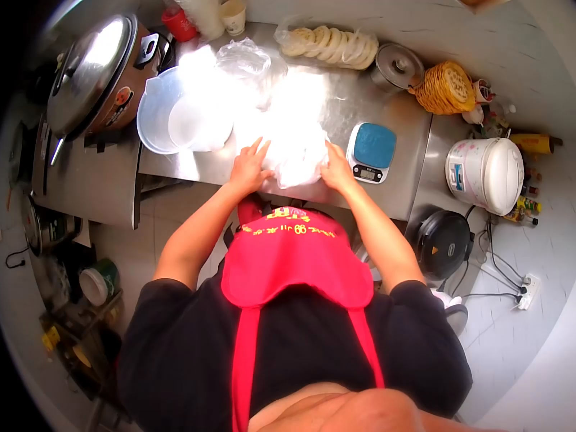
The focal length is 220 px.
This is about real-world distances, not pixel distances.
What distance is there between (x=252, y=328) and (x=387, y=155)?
25.24 inches

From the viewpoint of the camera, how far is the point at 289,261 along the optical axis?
30.7 cm

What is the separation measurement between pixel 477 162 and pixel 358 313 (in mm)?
649

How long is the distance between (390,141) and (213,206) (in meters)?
0.560

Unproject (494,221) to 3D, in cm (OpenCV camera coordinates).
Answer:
(99.1, 1.2, 72.2)

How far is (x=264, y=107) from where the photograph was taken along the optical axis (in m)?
0.614

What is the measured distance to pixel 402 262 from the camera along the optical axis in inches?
14.90

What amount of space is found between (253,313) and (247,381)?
0.079 m

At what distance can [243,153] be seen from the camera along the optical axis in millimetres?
556

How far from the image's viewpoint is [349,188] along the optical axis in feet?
1.696

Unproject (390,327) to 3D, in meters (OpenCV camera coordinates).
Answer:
(0.112, 0.126, 0.207)

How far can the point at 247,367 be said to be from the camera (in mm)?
163

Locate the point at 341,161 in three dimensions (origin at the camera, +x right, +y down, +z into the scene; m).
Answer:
(0.135, -0.140, 0.546)

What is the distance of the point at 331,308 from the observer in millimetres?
236

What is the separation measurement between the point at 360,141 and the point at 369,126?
6.5cm

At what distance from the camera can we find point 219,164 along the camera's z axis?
66.8cm

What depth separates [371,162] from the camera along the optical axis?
643 millimetres
